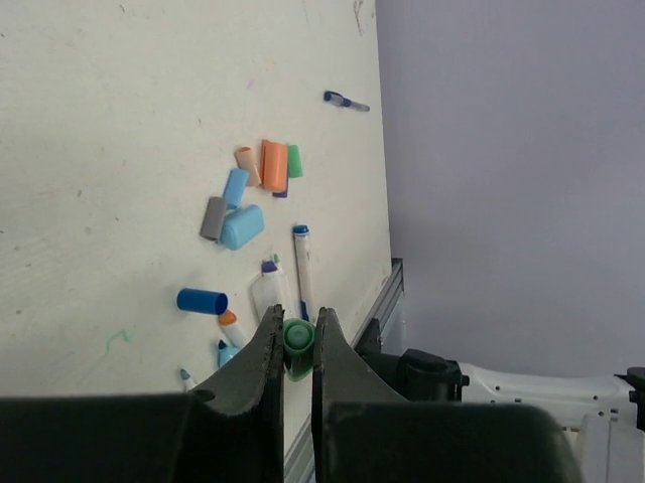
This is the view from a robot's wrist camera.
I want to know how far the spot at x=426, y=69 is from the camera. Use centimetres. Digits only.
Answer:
64.9
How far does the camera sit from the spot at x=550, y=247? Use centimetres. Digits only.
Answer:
68.5
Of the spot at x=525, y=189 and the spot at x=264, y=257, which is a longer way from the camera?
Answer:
spot at x=525, y=189
